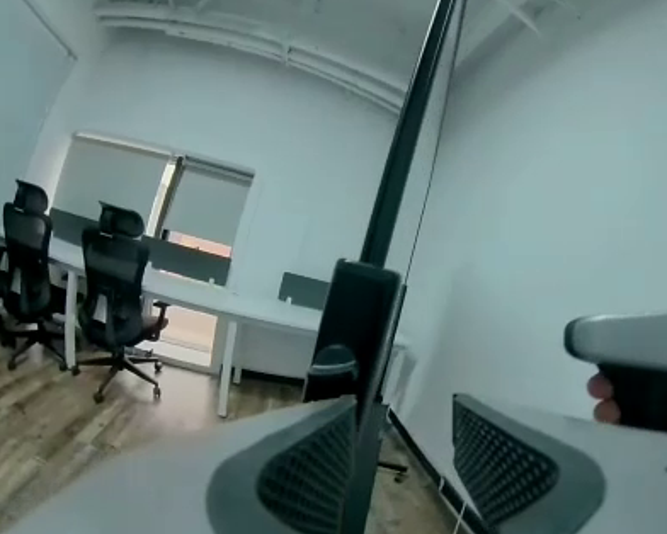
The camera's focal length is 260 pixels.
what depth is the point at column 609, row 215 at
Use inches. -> Somewhere near 24.6 in.
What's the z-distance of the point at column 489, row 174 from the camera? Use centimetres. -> 141.3 cm, roughly.
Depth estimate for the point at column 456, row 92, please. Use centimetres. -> Close to 205.6 cm.
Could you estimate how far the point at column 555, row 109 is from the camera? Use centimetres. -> It's roughly 93.3 cm from the lens.
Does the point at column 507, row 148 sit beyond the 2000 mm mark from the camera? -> Nope.
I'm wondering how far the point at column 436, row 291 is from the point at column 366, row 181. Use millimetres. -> Roughly 1194 mm.
